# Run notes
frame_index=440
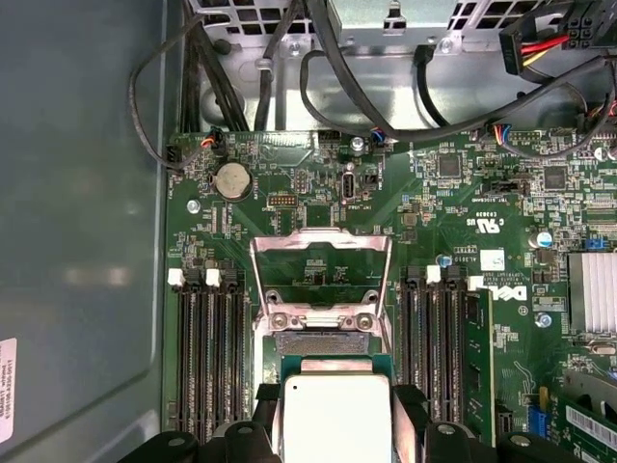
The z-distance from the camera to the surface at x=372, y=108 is 17.8 centimetres.
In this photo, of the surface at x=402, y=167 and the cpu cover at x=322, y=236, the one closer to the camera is the cpu cover at x=322, y=236.
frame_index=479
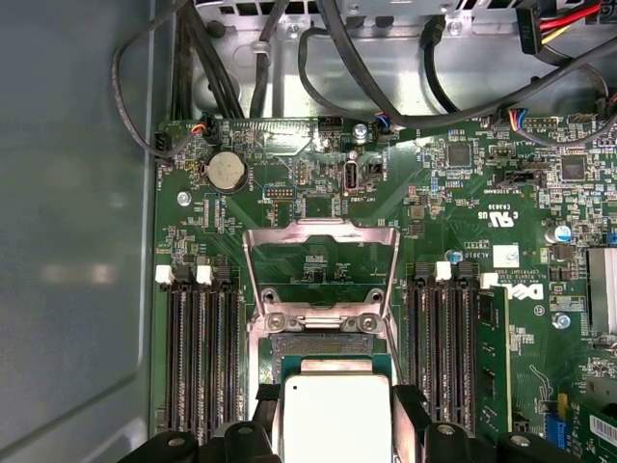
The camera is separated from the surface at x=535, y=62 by 21.5 centimetres.
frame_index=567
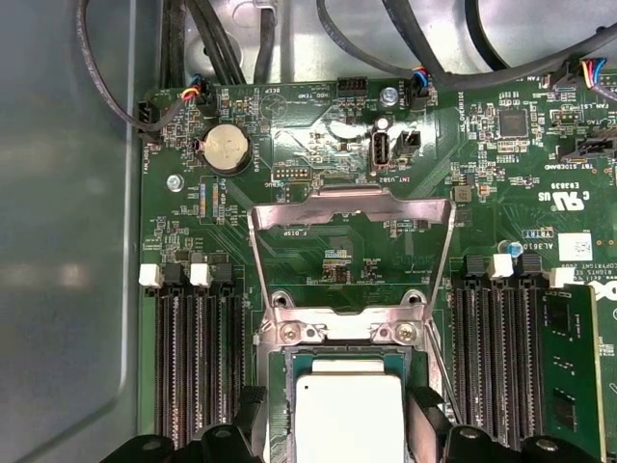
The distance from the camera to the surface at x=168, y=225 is 16.8 centimetres.
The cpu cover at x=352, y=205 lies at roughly 15.7 centimetres from the camera.
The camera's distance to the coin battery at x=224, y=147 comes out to 16.2 centimetres.
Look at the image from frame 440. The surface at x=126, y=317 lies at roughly 18.3 centimetres from the camera.
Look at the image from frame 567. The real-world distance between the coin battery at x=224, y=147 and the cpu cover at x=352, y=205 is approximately 6.0 centimetres.
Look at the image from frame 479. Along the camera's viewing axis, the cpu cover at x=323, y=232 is 19.8 centimetres out.
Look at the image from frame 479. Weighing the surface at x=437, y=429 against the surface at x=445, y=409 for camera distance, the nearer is the surface at x=437, y=429.
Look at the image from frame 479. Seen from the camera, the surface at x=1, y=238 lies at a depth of 11.1 centimetres.
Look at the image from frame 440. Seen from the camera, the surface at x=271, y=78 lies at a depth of 24.0 centimetres.
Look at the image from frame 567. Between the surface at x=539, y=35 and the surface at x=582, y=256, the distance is 10.5 centimetres.
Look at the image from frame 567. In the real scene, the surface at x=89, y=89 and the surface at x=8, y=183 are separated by 5.4 centimetres, point to point.
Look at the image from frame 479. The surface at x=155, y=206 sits 20.6 centimetres from the camera.
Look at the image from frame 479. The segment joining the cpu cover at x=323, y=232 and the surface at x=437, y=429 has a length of 11.3 centimetres.
